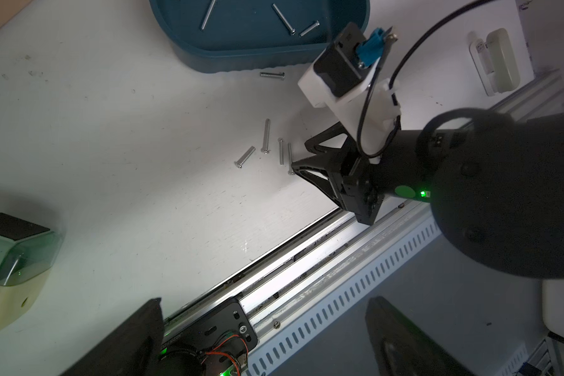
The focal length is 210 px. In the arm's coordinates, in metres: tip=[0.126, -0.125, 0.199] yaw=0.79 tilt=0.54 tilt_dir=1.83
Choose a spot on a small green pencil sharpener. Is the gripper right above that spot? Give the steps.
Small green pencil sharpener: pixel (17, 243)
Spot straight below the gripper: (225, 227)
Offset right in the image ≈ -0.179 m
Offset up in the image ≈ 0.006 m, after correcting for the viewing angle (in raw pixels, the point is below the landing spot)
Image right, in the arm's axes = (cos(yaw), sin(yaw)) = (cos(0.79), sin(0.79)) = (0.704, 0.710)
Image up, in the arm's axes = (-sin(yaw), cos(yaw)) = (-0.710, 0.704)
Move = offset right · image right + offset up · image up = -0.179 · (0.704, 0.710) + 0.006 · (-0.710, 0.704) = (-0.130, -0.123) m
Target = tip + move = (0.126, -0.125) + (-0.130, -0.123) = (-0.004, -0.248) m
Distance to move = √((-0.130)² + (-0.123)²) = 0.179 m
Lined up (within 0.02 m)? 0.179 ≥ 0.02, so no
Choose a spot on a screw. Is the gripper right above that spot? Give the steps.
Screw: pixel (241, 161)
Spot straight below the gripper: (225, 227)
Offset right in the image ≈ 0.019 m
Offset up in the image ≈ 0.081 m
Image right, in the arm's axes = (cos(yaw), sin(yaw)) = (cos(0.79), sin(0.79)) = (0.704, 0.710)
Image up, in the arm's axes = (-sin(yaw), cos(yaw)) = (-0.710, 0.704)
Move = offset right · image right + offset up · image up = 0.019 · (0.704, 0.710) + 0.081 · (-0.710, 0.704) = (-0.044, 0.071) m
Target = tip + move = (0.126, -0.125) + (-0.044, 0.071) = (0.082, -0.054) m
Distance to move = √((-0.044)² + 0.071²) = 0.084 m
Lined up (within 0.02 m)? 0.084 ≥ 0.02, so no
